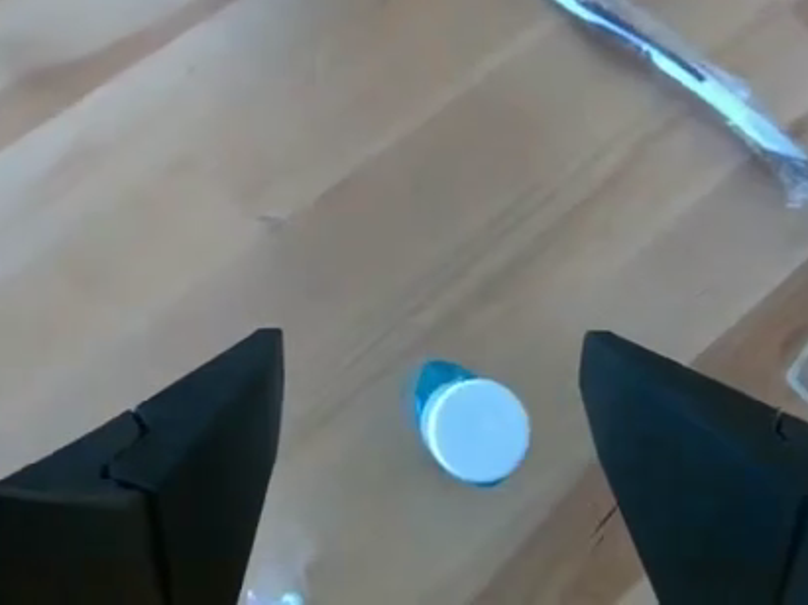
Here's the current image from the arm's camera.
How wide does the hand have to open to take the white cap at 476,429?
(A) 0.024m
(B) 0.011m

A

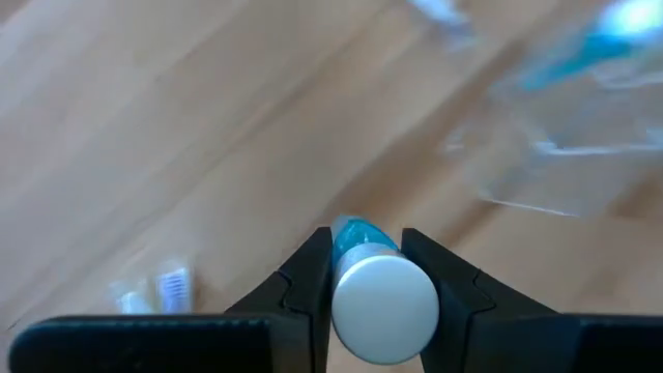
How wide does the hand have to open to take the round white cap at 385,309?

0.022m.

